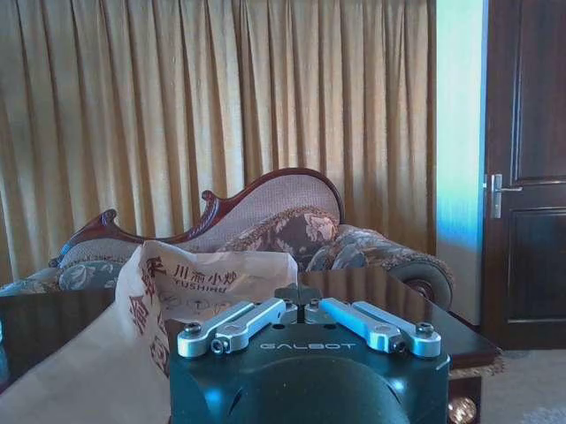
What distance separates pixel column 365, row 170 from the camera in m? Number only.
2.75
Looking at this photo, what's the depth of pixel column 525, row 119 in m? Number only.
1.79
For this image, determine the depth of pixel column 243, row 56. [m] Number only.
2.49
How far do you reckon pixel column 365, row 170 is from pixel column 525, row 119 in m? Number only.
1.14
